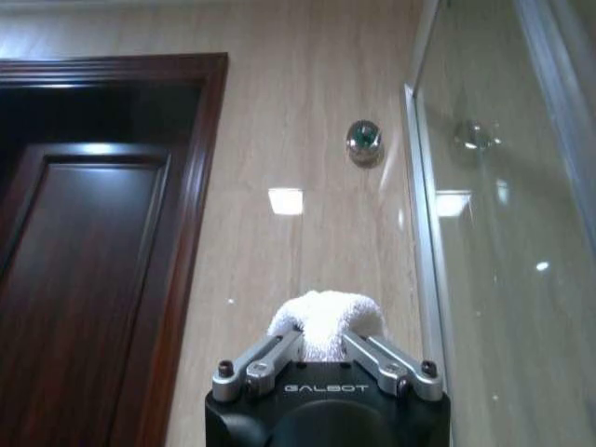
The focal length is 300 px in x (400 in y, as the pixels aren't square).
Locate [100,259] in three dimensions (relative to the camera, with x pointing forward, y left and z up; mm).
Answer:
(811, 543, -64)

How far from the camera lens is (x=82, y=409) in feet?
2.227

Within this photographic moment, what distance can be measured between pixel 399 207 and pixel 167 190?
24.96 inches

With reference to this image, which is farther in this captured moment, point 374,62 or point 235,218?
point 374,62

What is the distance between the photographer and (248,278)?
0.665m

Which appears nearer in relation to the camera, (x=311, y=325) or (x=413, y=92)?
(x=311, y=325)

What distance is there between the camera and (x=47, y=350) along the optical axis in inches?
29.03

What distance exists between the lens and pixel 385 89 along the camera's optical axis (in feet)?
2.676

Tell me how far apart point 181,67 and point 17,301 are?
639mm

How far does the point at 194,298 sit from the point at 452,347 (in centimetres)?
52.1

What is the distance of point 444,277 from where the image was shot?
1.919 feet

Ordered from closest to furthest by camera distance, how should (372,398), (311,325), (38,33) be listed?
(372,398) < (311,325) < (38,33)

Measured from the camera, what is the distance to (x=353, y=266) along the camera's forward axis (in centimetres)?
65.5

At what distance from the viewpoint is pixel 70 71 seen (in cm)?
89.5

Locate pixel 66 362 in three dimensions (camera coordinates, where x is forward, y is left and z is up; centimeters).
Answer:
(72.3, 56.5, -24.4)

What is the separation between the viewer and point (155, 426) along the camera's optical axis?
56.5cm

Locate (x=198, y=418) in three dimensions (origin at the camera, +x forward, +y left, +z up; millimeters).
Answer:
(577, 196, -274)

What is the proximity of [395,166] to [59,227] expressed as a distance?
93.6 cm

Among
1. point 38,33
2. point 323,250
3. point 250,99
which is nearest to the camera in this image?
point 323,250

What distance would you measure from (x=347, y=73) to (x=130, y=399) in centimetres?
81.7

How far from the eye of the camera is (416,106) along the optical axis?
0.749 metres

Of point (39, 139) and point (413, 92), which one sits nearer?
point (413, 92)

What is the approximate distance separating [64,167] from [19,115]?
7.63 inches
